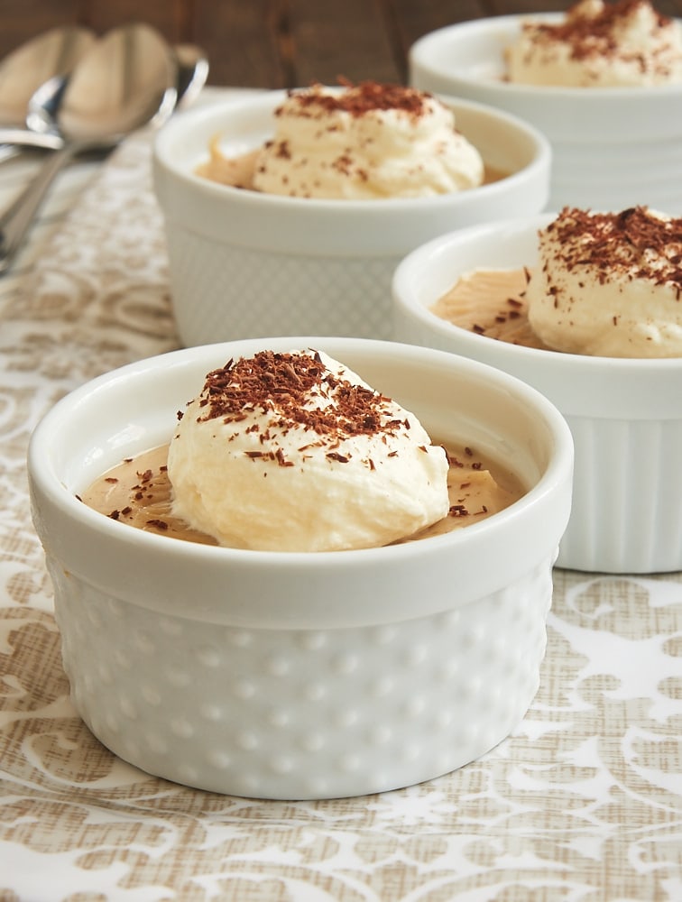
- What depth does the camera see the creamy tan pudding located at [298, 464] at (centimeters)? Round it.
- 36 cm
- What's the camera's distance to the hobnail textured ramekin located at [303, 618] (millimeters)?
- 341 mm
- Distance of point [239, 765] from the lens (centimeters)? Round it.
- 35 cm
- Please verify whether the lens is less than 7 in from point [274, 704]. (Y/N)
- N
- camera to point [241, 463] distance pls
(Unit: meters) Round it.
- 0.36 m
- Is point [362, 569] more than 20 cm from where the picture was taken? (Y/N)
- Y
